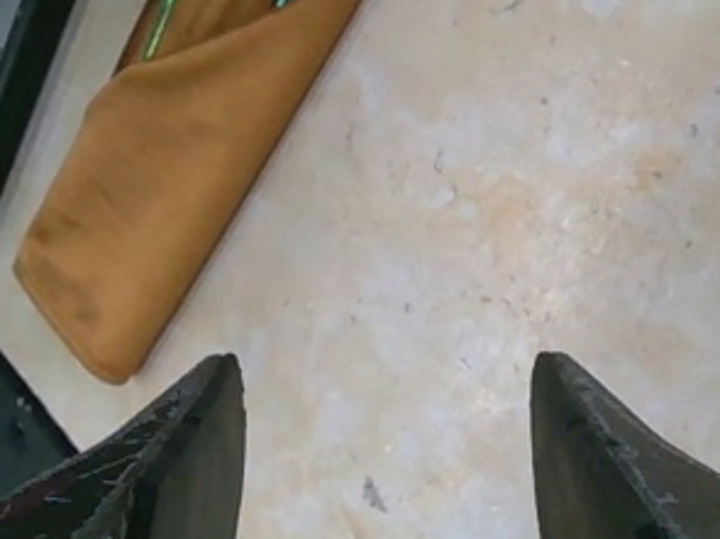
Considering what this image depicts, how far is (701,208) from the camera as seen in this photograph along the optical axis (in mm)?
272

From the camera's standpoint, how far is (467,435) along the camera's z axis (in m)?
0.312

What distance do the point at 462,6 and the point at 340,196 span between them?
75 millimetres

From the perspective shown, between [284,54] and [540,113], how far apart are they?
9.7cm

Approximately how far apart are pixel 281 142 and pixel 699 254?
0.160 metres

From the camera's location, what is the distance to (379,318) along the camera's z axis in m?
0.338

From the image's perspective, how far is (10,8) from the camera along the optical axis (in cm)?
46.1

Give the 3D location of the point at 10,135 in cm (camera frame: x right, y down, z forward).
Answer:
(-15.3, -6.0, 47.2)

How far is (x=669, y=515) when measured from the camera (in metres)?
0.088

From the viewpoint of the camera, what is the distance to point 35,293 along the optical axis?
42.9cm

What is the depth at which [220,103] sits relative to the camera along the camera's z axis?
372mm

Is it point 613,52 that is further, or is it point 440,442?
point 440,442

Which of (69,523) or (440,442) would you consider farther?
(440,442)

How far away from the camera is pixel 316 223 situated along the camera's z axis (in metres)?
0.360

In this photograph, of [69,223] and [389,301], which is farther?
[69,223]

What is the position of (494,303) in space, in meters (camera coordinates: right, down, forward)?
(0.040, 0.010, 0.311)

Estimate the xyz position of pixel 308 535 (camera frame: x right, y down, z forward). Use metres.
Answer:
(-0.016, 0.086, 0.348)

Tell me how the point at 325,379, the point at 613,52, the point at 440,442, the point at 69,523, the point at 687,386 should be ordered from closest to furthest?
the point at 69,523
the point at 687,386
the point at 613,52
the point at 440,442
the point at 325,379

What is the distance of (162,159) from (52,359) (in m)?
0.113

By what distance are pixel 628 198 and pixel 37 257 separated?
0.818 ft

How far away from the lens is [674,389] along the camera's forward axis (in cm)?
27.2

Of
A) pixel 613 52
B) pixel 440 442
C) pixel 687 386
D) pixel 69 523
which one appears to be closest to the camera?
pixel 69 523

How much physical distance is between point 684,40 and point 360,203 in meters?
0.118
